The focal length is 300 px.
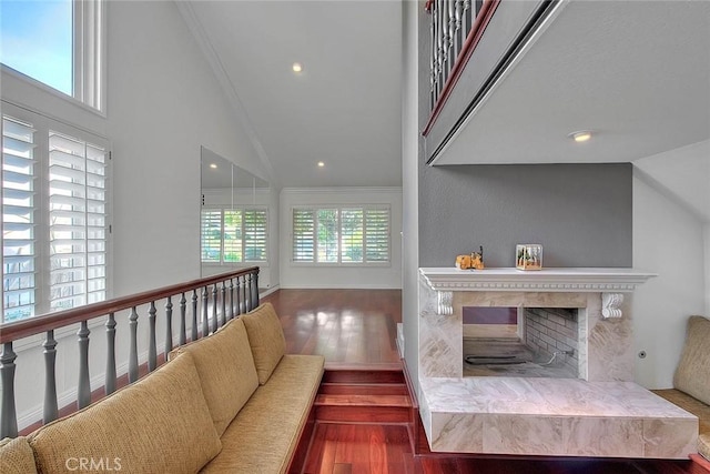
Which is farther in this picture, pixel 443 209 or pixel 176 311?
pixel 176 311

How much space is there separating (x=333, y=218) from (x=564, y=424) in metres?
5.65

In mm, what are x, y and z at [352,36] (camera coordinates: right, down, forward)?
(-34, -2456, 3729)

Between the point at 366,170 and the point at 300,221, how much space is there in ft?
6.49

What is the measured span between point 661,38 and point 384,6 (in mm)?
3313

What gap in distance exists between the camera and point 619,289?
2004 mm

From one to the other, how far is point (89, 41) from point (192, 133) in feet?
4.18

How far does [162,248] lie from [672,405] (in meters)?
4.10

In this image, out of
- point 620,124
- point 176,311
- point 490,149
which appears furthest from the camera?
point 176,311

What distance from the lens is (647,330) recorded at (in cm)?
242

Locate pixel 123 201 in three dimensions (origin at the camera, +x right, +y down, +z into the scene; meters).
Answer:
(-1.97, -0.30, 2.60)

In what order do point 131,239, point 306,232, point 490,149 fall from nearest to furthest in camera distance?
point 490,149
point 131,239
point 306,232

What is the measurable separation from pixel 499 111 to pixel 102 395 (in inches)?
120

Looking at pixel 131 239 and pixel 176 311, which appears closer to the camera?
pixel 131 239

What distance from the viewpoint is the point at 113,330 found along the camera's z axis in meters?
1.51

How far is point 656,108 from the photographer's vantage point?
1299 millimetres

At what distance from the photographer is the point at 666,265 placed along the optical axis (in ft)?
7.60

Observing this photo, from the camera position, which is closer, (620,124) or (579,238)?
(620,124)

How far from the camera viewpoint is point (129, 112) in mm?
2680

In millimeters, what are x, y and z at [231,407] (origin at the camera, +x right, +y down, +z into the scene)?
(-671, 927, 1653)

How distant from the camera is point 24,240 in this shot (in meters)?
1.85

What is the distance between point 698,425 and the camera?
1.78 m

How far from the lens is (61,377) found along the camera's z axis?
2.10 m
